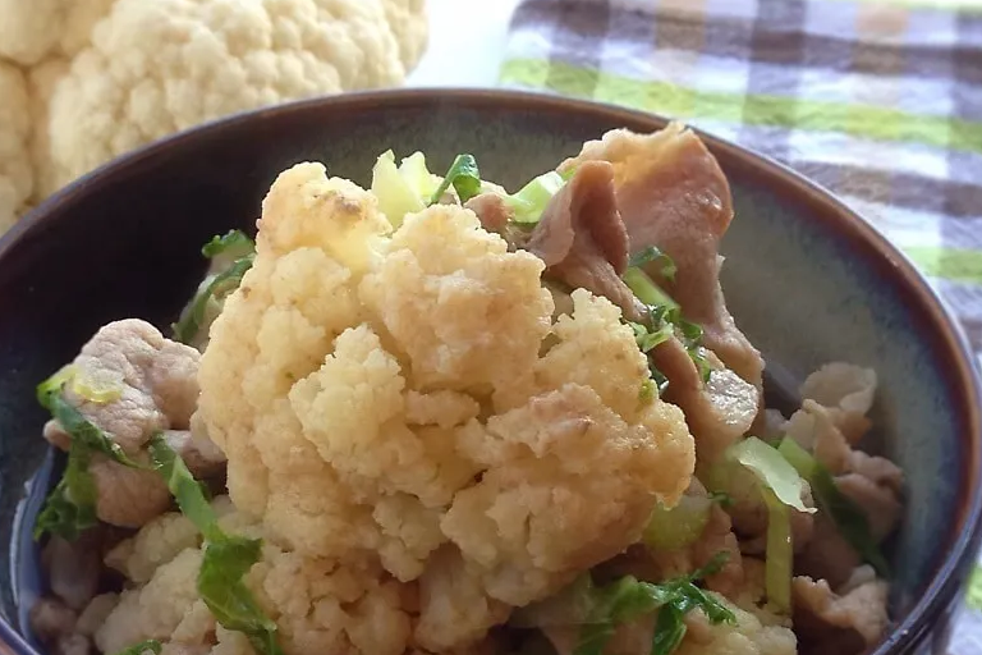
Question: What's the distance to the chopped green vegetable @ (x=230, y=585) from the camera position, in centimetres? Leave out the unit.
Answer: 27.9

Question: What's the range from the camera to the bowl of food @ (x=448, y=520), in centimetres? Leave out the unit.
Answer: 26.5

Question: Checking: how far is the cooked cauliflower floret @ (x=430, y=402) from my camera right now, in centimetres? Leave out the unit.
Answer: 26.4

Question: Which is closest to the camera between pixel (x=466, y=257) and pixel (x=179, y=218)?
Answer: pixel (x=466, y=257)

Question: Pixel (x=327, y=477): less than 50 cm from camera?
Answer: Yes

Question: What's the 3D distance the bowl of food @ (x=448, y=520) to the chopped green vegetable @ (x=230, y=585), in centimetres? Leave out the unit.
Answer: 3.4

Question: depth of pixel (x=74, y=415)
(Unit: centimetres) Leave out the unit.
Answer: 30.1

